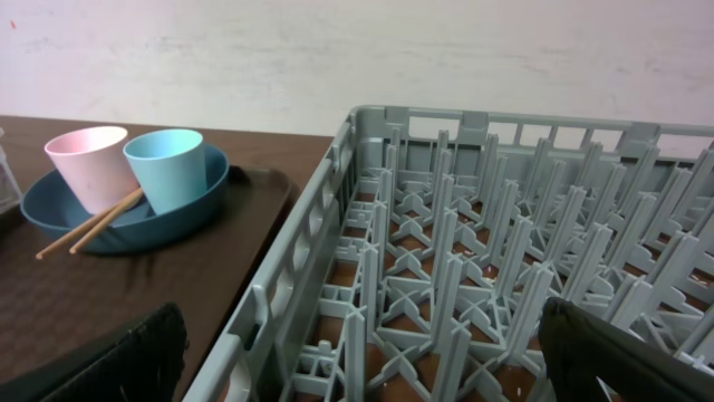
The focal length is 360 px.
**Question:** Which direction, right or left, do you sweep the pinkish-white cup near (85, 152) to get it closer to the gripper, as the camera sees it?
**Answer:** right

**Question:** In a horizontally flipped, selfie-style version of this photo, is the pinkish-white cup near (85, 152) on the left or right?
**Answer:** right

